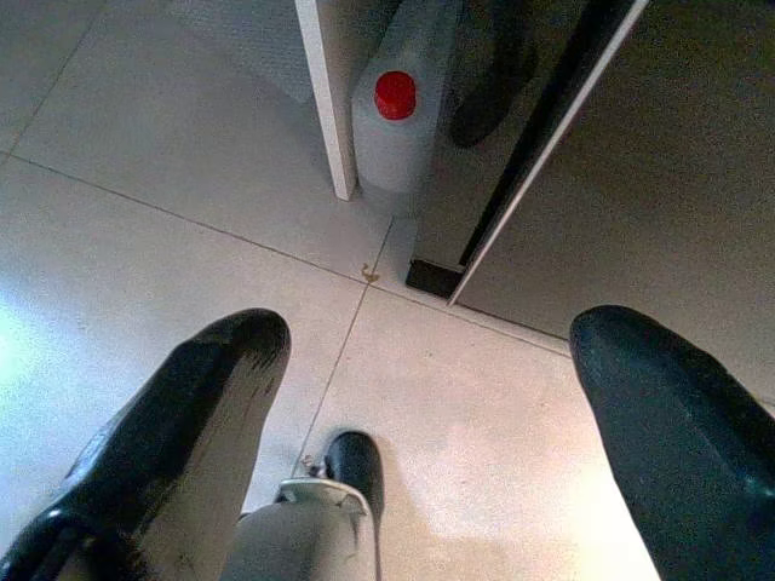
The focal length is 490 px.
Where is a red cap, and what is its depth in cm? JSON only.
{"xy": [394, 91], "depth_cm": 46.7}
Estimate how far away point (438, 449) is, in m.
0.622
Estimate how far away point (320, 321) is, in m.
0.655
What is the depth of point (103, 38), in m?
0.758
